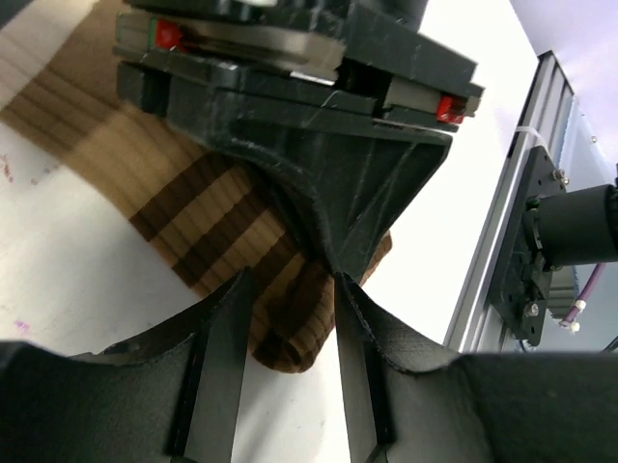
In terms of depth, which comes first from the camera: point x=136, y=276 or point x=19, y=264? Point x=19, y=264
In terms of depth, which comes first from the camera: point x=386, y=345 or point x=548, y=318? Point x=386, y=345
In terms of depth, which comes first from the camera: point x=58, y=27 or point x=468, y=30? Point x=58, y=27
